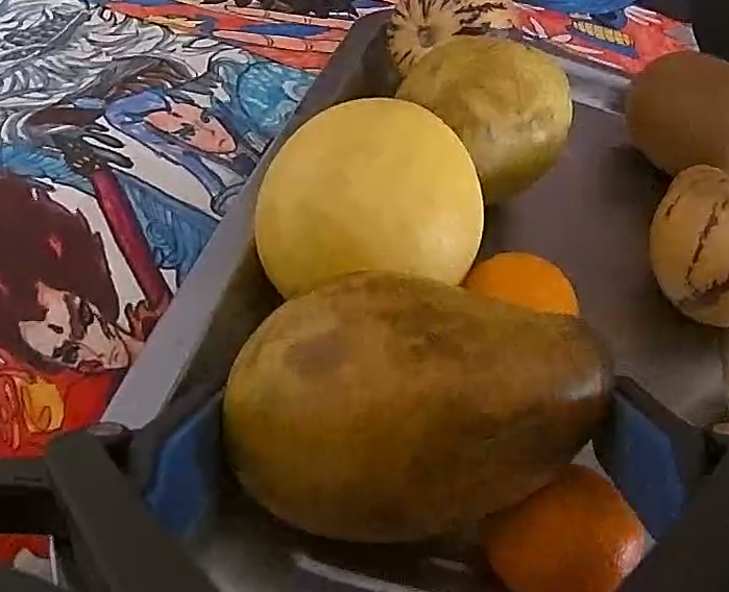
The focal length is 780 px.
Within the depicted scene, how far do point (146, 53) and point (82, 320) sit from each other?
138 mm

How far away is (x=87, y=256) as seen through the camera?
18.2 cm

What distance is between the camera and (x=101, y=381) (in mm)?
162

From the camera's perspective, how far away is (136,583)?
6.8 centimetres

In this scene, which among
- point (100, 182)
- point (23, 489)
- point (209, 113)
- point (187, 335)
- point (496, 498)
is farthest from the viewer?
point (209, 113)

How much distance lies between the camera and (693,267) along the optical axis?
0.698ft

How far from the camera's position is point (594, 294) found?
233 mm

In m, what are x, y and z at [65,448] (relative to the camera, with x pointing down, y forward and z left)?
(0.021, 0.096, 0.039)

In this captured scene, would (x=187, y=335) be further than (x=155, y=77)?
No

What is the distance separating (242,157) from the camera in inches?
9.22

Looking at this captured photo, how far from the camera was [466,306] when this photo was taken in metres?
0.129

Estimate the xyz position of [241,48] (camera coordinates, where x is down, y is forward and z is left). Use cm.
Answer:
(-9.5, 28.8, 4.9)

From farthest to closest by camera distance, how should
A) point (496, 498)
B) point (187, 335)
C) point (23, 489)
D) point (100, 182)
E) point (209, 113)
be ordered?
point (209, 113) > point (100, 182) > point (187, 335) > point (496, 498) > point (23, 489)

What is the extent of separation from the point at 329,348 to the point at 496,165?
0.114 meters

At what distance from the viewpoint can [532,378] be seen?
0.123 meters

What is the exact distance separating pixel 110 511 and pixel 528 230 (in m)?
0.191

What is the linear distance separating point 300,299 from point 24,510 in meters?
0.063

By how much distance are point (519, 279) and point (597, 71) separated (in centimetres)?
17.9

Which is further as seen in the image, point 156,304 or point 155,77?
point 155,77

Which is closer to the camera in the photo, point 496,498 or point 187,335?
point 496,498

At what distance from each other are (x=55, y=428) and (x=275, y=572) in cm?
5.3

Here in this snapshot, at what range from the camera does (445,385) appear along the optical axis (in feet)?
0.390

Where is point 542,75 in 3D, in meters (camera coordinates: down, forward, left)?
(-0.067, 0.225, -0.054)
